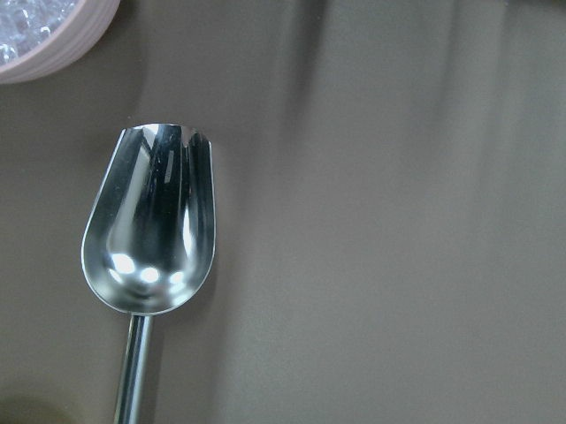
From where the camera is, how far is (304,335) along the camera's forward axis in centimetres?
34.4

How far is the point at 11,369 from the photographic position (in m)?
0.35

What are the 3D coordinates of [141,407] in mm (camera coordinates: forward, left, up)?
(348, 122, -168)

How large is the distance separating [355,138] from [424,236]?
0.10 meters

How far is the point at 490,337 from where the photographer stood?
34.1cm

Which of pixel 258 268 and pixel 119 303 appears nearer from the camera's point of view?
pixel 119 303

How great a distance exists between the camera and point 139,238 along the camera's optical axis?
310mm

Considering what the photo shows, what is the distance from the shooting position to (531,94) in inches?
12.96

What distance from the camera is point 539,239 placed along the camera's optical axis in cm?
33.6

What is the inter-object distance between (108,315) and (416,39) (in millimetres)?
341

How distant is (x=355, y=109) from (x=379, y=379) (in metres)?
0.23

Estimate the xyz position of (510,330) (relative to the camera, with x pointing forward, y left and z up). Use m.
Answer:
(0.341, -0.189, -0.100)

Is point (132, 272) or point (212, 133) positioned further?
point (212, 133)

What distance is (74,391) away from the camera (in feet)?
1.14

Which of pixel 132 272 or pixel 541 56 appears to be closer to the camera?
pixel 132 272

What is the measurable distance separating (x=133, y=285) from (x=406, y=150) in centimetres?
23.8

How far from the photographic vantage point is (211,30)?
13.05 inches

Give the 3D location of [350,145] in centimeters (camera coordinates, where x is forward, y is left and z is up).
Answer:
(33.4, -5.4, 5.4)

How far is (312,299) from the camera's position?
342 millimetres

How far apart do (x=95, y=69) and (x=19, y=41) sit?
69 millimetres

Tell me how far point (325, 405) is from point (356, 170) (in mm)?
201
